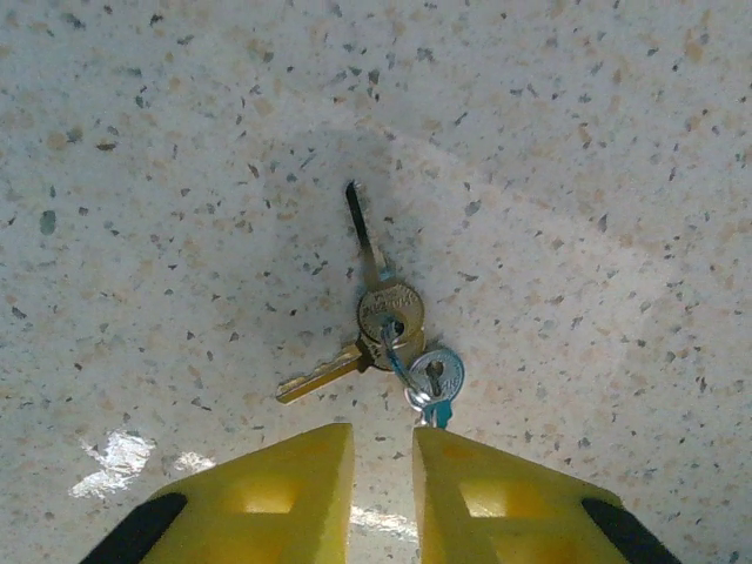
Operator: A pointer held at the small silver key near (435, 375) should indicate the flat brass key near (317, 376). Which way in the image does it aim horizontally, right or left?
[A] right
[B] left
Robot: [B]
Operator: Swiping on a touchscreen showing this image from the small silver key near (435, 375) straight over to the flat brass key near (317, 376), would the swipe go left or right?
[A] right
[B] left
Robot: [B]
